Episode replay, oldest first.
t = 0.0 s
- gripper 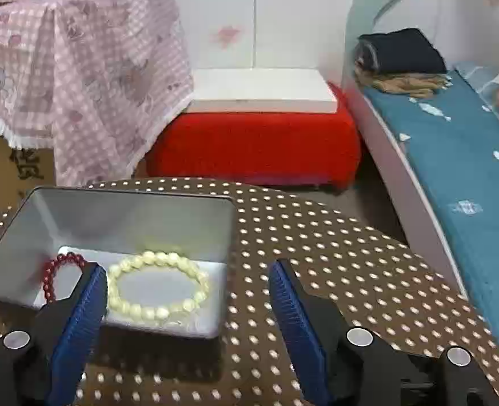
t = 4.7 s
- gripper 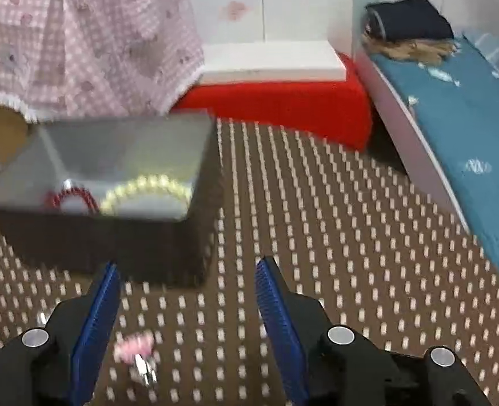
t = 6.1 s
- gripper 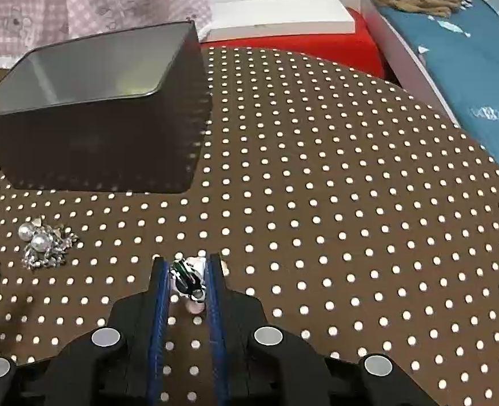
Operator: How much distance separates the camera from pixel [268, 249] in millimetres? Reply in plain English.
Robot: Somewhere near 175 mm.
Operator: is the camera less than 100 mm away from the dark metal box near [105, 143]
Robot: Nope.
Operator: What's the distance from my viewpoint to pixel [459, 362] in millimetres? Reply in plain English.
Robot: Roughly 127 mm.
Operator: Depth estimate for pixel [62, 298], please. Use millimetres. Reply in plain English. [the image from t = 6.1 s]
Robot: Pixel [62, 298] sits about 162 mm away.
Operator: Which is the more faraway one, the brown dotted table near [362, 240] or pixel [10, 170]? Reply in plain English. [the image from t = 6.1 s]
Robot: The farther one is pixel [10, 170].
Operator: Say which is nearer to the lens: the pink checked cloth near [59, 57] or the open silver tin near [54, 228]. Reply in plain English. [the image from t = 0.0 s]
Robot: The open silver tin, by the look of it.
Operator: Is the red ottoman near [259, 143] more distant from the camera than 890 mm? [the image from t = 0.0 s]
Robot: Yep.
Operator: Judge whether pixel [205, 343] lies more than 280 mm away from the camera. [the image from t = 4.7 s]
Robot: Nope.
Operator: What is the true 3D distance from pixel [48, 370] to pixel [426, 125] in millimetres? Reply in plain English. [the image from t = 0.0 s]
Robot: Just about 1157 mm.
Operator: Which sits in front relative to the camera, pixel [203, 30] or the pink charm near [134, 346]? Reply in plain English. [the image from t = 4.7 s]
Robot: Looks like the pink charm near [134, 346].
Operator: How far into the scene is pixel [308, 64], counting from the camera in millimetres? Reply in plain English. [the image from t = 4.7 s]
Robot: The depth is 1176 mm.
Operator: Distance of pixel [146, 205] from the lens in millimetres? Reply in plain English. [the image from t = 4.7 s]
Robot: Close to 264 mm.
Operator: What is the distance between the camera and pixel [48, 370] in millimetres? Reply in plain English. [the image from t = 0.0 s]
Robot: About 62 mm from the camera.
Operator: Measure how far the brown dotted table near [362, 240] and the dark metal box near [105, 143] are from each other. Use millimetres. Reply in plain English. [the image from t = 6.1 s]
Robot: Looks like 144 mm.
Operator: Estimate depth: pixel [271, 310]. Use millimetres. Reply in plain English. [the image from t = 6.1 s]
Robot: The depth is 154 mm.
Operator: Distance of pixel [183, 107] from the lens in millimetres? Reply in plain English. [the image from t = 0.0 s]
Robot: 1140 mm, roughly.
